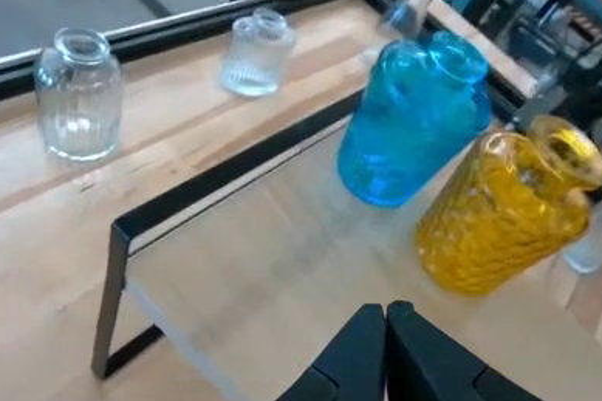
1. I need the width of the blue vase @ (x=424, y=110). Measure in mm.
Approximately 62 mm.
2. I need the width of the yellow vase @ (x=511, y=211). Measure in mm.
Approximately 69 mm.
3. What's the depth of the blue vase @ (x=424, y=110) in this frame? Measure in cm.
26 cm from the camera.
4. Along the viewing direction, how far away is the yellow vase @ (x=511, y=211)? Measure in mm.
Roughly 247 mm.
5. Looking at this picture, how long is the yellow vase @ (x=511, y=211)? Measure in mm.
109 mm end to end.
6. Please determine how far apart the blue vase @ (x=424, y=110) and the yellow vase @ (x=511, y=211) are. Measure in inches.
Just about 3 in.
